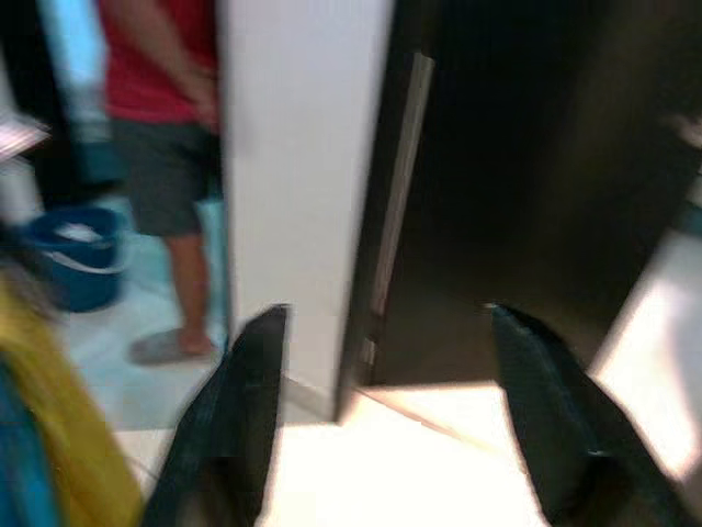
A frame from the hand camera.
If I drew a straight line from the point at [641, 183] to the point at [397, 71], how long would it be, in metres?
Best guess: 0.582 m.
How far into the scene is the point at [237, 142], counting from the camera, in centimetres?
Close to 89.4 cm.
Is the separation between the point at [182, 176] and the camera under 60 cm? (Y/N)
N
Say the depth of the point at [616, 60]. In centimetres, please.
Estimated at 81.3 cm.
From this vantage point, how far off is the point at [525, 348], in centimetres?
Looks like 8.9 cm.
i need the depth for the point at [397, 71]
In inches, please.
It's 30.1 in away.
